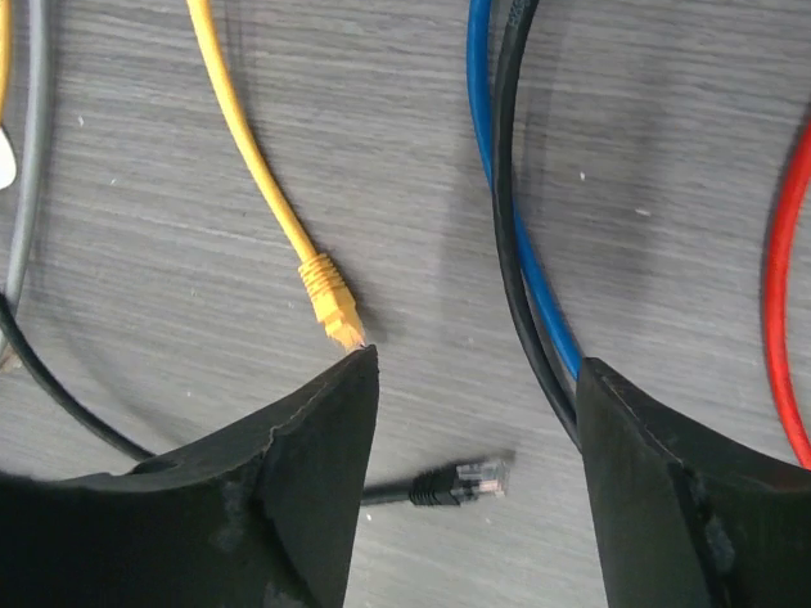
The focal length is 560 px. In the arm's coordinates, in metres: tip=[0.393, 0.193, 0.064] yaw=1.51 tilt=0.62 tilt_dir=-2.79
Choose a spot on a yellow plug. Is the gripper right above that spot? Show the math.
Yellow plug: pixel (325, 287)
Where the gripper would land: (507, 315)
Gap right in the image ≈ -0.065 m
Gap up in the image ≈ 0.005 m
Image right, in the arm's axes = (cos(yaw), sin(yaw)) = (cos(1.51), sin(1.51)) = (0.061, 0.998)
Image up, in the arm's axes = (-sin(yaw), cos(yaw)) = (-0.998, 0.061)
Move = gap right × image right + gap up × image up = -0.065 × (0.061, 0.998) + 0.005 × (-0.998, 0.061) = (-0.009, -0.065) m
Target = tip + move = (0.393, 0.193) + (-0.009, -0.065) = (0.384, 0.128) m
Distance to move = √((-0.009)² + (-0.065)²) = 0.066 m
Lined up (within 0.02 m)? 0.066 ≥ 0.02, so no
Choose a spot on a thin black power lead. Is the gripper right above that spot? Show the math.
Thin black power lead: pixel (530, 338)
Where the gripper would land: (507, 315)
Gap right in the image ≈ 0.008 m
Gap up in the image ≈ -0.007 m
Image right, in the arm's axes = (cos(yaw), sin(yaw)) = (cos(1.51), sin(1.51)) = (0.061, 0.998)
Image up, in the arm's axes = (-sin(yaw), cos(yaw)) = (-0.998, 0.061)
Move = gap right × image right + gap up × image up = 0.008 × (0.061, 0.998) + (-0.007) × (-0.998, 0.061) = (0.007, 0.008) m
Target = tip + move = (0.393, 0.193) + (0.007, 0.008) = (0.400, 0.201) m
Distance to move = √(0.007² + 0.008²) = 0.011 m
Lined up (within 0.02 m)? 0.011 < 0.02, so yes
